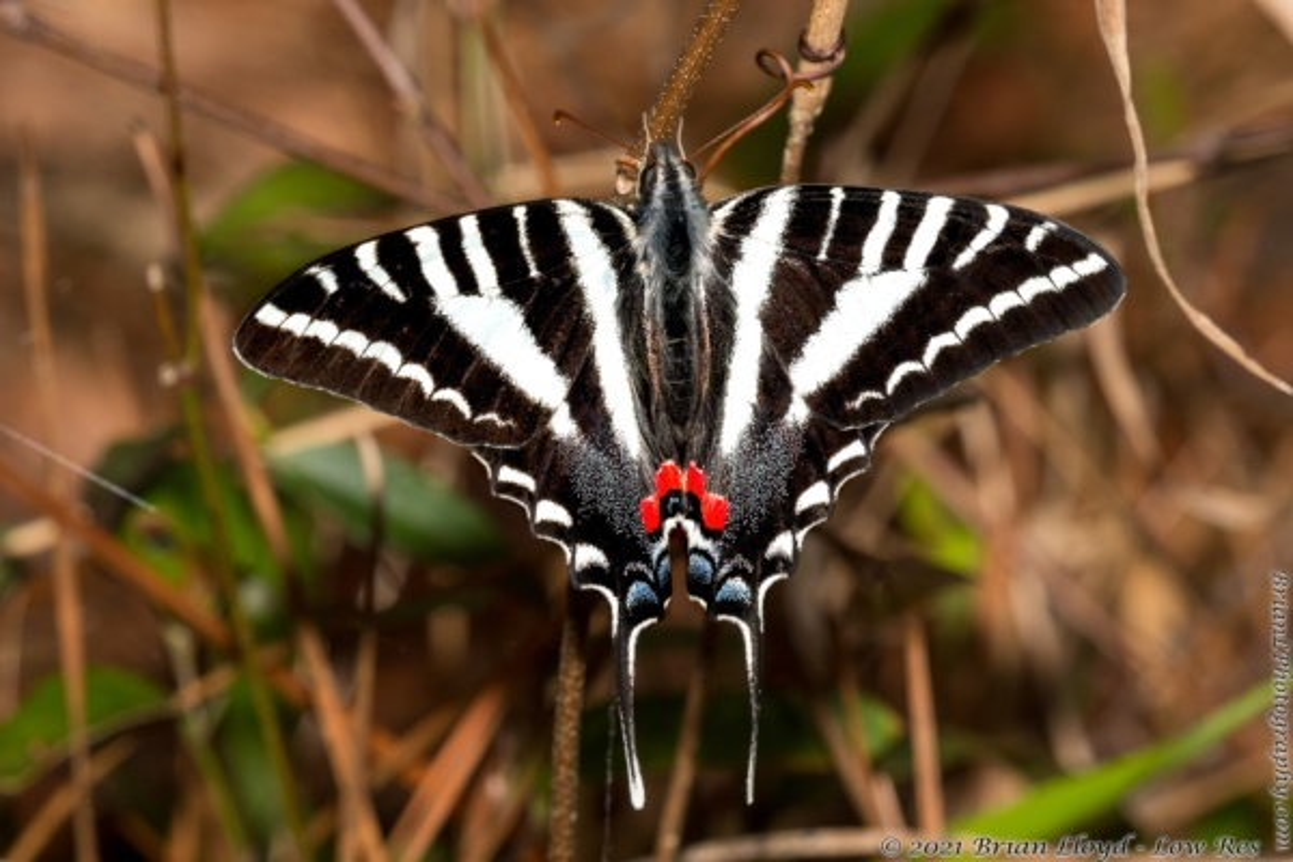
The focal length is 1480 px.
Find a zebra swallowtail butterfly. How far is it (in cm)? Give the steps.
Pixel: (682, 363)
Endpoints: (248, 363), (1115, 304)
Span in the image = √((1115 - 248)² + (363 - 304)²) = 869 px
Real span ≈ 7.0 cm
Depth = focal length × real span / span in the image = 1480 × 7.0 / 869 = 11.9 cm
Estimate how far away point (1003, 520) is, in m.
0.156
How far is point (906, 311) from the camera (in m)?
0.117
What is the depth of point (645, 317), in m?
0.126
